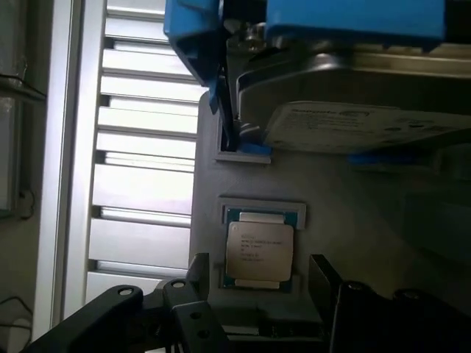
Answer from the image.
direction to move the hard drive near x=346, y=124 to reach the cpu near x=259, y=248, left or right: left
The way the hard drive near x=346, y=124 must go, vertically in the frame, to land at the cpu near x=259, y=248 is down.
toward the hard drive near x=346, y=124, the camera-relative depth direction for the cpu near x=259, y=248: closer
